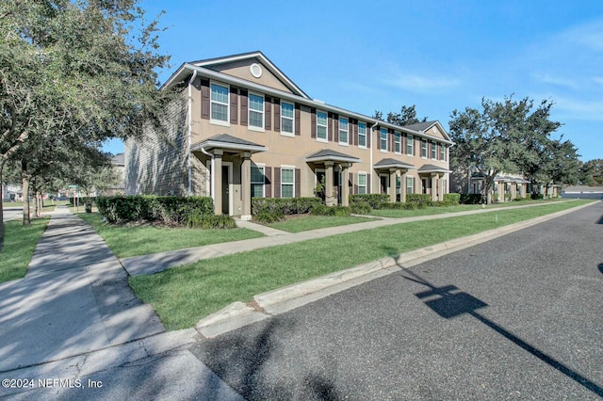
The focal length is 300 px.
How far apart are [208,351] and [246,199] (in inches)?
409

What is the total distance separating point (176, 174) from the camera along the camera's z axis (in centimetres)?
1419

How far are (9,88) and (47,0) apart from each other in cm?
314

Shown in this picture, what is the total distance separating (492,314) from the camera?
3732mm

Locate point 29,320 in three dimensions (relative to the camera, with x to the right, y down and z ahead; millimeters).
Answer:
(-3289, 1454, 3652)

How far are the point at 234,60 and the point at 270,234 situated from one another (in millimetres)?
9156

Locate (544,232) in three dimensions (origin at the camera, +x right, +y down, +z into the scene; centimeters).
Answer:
(874, 114, 1088)

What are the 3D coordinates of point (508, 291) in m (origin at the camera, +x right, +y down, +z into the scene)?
(3.14, 1.38, 4.58)

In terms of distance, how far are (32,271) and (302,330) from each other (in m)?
5.57

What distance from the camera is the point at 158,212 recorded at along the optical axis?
38.4 ft

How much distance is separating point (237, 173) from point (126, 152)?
1357 cm

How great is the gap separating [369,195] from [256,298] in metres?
16.8

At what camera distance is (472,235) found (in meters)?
9.34

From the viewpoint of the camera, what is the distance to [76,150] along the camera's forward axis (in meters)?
14.0

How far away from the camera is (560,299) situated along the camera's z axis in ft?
13.9

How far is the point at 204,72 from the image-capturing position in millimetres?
12664

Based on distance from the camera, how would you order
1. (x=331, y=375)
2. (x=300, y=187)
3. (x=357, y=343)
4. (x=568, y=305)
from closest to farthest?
(x=331, y=375), (x=357, y=343), (x=568, y=305), (x=300, y=187)

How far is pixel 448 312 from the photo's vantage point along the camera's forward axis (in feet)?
12.6

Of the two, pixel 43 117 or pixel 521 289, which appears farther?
pixel 43 117

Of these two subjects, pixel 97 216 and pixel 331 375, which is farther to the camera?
pixel 97 216

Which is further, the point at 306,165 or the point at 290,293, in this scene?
the point at 306,165

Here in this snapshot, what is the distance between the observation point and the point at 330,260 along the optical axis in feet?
20.1

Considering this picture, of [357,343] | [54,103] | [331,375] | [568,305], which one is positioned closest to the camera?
[331,375]
